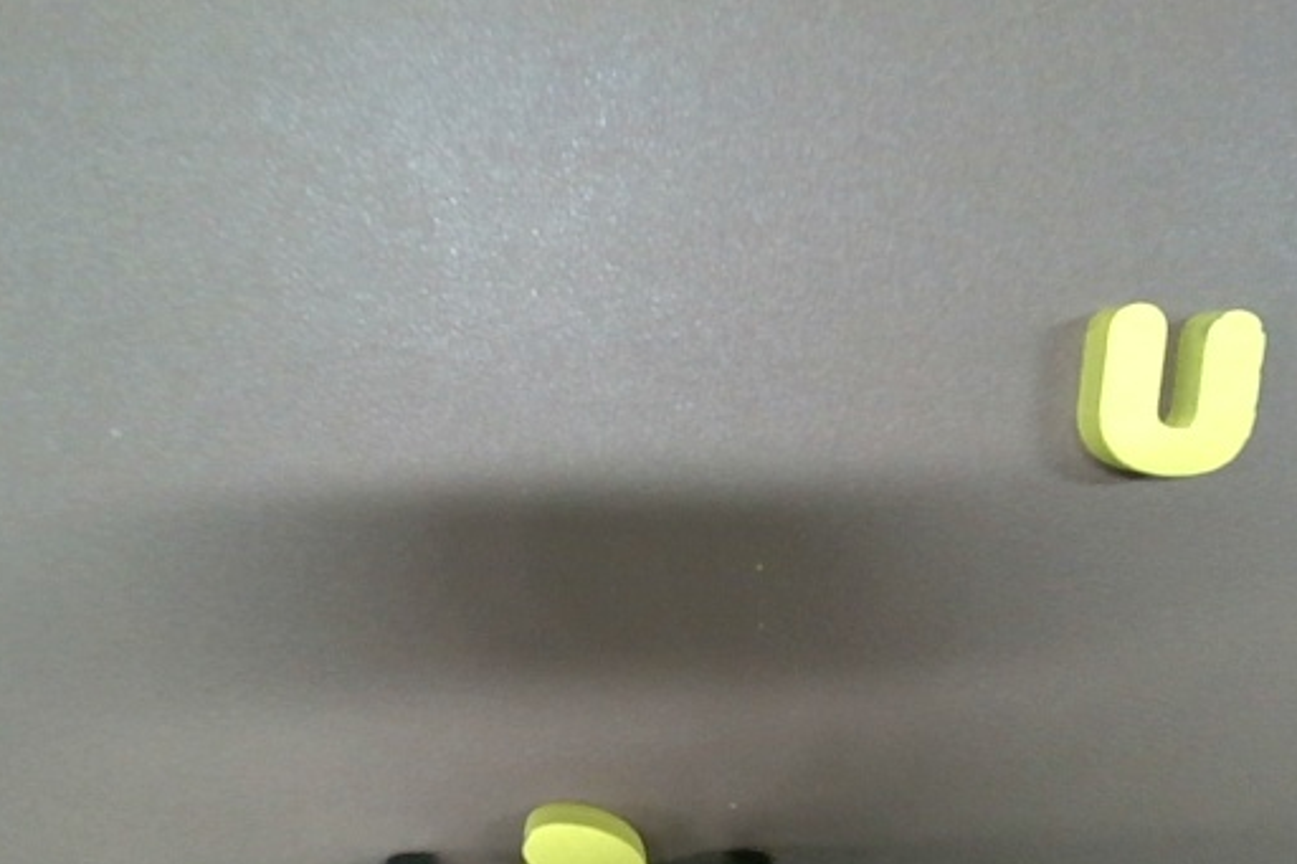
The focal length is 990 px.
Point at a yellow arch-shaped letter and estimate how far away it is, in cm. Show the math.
Pixel: (1202, 434)
Opposite edges: (1083, 379), (1257, 400)
Span in pixels = √((1257 − 1083)² + (400 − 379)²) = 175 px
Actual span ≈ 2.5 cm
Depth = focal length × actual span / span in pixels = 990 × 2.5 / 175 = 14.1 cm
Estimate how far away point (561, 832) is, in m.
0.146
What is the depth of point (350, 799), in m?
0.150
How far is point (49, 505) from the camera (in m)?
0.142
